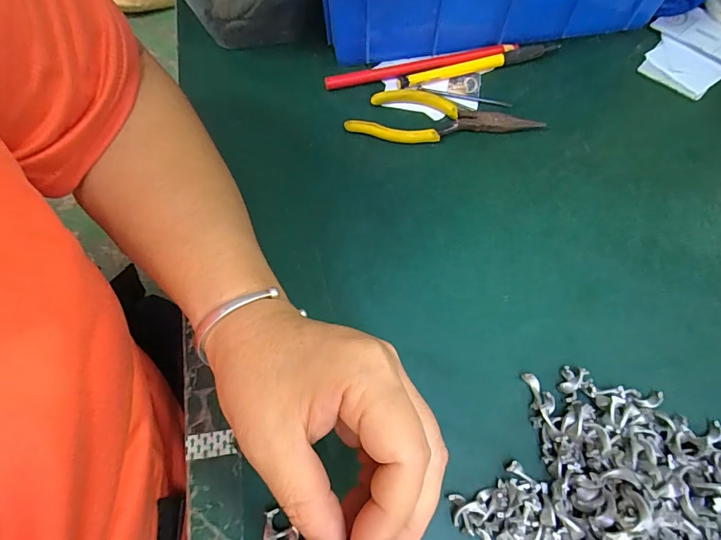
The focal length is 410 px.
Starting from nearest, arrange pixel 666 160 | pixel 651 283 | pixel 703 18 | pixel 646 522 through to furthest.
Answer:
1. pixel 646 522
2. pixel 651 283
3. pixel 666 160
4. pixel 703 18

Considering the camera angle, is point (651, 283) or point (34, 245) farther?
point (651, 283)

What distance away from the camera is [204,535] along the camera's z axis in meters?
0.21

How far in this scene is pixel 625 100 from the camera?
32.4cm

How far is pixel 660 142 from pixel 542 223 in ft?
0.41

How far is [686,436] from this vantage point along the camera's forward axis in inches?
8.50

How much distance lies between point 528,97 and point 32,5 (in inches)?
12.30

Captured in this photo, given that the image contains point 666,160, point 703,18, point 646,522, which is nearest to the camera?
point 646,522

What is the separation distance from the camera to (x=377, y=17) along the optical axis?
0.31 meters

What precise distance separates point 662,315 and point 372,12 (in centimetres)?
29.1

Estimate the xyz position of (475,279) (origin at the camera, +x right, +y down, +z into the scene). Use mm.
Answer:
(74, 6, 263)

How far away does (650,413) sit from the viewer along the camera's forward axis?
0.733 ft

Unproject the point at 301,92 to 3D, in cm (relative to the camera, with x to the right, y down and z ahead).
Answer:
(-4.9, -14.6, 33.3)

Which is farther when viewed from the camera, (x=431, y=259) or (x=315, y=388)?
(x=431, y=259)

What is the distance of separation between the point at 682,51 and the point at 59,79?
43.8 cm

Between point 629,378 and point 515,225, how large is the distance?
0.376ft

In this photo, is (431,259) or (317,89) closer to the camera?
(431,259)

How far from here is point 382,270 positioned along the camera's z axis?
0.27 m

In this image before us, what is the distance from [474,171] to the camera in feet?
0.98

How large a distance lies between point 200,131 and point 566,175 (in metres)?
0.25

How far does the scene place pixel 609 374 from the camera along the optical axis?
0.24 metres

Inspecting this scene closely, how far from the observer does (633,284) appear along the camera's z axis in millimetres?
260

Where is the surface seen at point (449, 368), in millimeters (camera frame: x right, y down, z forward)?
(53, 58, 240)
